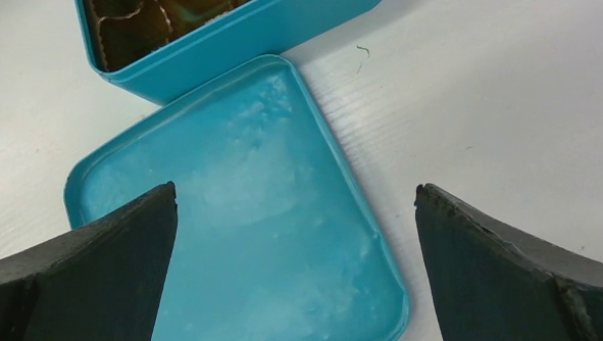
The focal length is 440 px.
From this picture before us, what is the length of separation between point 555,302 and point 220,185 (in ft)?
0.753

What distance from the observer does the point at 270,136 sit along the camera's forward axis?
276 millimetres

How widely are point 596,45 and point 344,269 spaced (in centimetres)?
18.3

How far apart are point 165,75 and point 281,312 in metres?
0.156

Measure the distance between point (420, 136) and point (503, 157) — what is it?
0.147 ft

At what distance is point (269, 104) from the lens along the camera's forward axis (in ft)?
0.915

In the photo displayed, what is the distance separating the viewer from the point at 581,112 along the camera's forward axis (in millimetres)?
230

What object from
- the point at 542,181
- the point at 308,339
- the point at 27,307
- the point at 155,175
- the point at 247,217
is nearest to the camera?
the point at 27,307

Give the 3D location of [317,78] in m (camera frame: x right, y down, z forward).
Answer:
(0.010, -0.058, 0.275)

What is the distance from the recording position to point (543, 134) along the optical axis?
234mm

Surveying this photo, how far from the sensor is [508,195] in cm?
23.5

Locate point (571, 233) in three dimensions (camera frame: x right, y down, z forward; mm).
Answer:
(136, 31, 224)

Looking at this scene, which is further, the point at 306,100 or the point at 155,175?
the point at 155,175

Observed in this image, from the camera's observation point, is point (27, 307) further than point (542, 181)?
No

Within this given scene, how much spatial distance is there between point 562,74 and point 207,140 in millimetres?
212

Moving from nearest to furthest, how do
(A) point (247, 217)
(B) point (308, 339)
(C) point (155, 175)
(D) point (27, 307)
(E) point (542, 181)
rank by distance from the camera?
(D) point (27, 307)
(E) point (542, 181)
(B) point (308, 339)
(A) point (247, 217)
(C) point (155, 175)

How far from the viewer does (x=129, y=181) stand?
300 millimetres

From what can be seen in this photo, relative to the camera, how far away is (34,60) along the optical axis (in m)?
0.347

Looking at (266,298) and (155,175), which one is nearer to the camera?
(266,298)

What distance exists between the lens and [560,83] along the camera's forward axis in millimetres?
235

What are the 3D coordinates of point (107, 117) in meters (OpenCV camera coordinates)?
(-0.141, -0.038, 0.317)

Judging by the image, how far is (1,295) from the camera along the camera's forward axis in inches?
2.44
